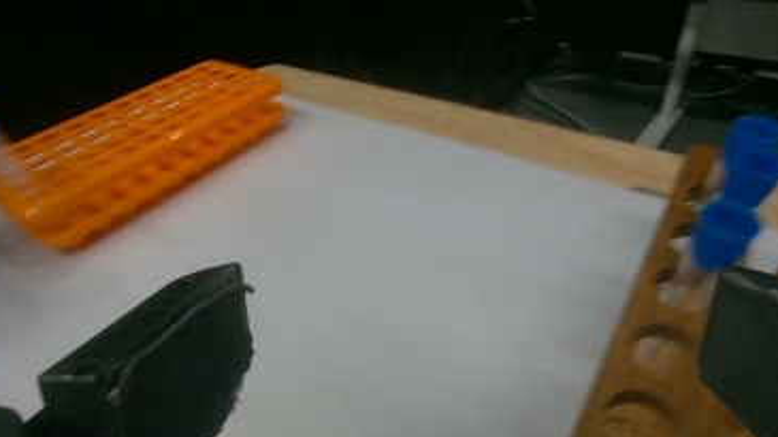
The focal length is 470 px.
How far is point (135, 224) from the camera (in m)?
0.374
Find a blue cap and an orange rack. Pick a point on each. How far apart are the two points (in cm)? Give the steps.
Blue cap: pixel (725, 231), depth ≈ 13.8 cm
Orange rack: pixel (116, 158), depth ≈ 36.2 cm
Difference across the image ≈ 34.1 cm
Depth difference = 36.2 - 13.8 = 22.4 cm
Straight-line distance = √(difference across the image² + depth difference²) = √(34.1² + 22.4²) = 40.8 cm
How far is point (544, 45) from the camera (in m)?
1.923
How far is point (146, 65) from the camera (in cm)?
108.1
